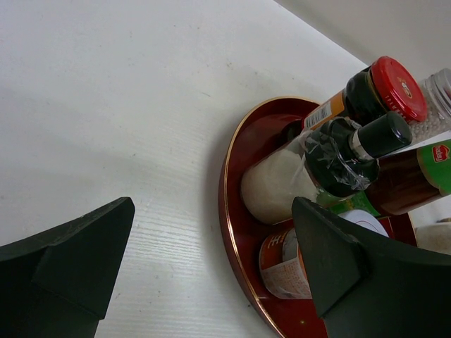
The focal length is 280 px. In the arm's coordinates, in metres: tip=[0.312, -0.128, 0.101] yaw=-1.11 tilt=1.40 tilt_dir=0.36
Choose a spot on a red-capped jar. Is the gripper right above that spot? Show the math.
Red-capped jar: at (384, 87)
Going straight down, the gripper lands at: (156, 239)
Offset right in the image ≈ 0.125 m
Offset up in the image ≈ 0.106 m
Image right, in the arm's axes = (cos(yaw), sin(yaw)) = (cos(-1.11), sin(-1.11)) = (0.445, -0.896)
Image up, in the arm's axes = (-sin(yaw), cos(yaw)) = (0.896, 0.445)
Move = offset right × image right + offset up × image up = 0.125 × (0.445, -0.896) + 0.106 × (0.896, 0.445) = (0.151, -0.065) m
Goal = tip + move = (0.312, -0.128) + (0.151, -0.065) = (0.463, -0.193) m
Distance to move = √(0.151² + (-0.065)²) = 0.164 m
Lined up (within 0.02 m)? 0.164 ≥ 0.02, so no
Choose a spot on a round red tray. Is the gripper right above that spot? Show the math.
Round red tray: at (293, 318)
Going straight down, the gripper lands at: (156, 239)
Offset right in the image ≈ 0.134 m
Offset up in the image ≈ -0.056 m
Image right, in the arm's axes = (cos(yaw), sin(yaw)) = (cos(-1.11), sin(-1.11)) = (0.445, -0.896)
Image up, in the arm's axes = (-sin(yaw), cos(yaw)) = (0.896, 0.445)
Move = offset right × image right + offset up × image up = 0.134 × (0.445, -0.896) + (-0.056) × (0.896, 0.445) = (0.009, -0.145) m
Goal = tip + move = (0.312, -0.128) + (0.009, -0.145) = (0.321, -0.273) m
Distance to move = √(0.009² + (-0.145)²) = 0.145 m
Lined up (within 0.02 m)? 0.145 ≥ 0.02, so no
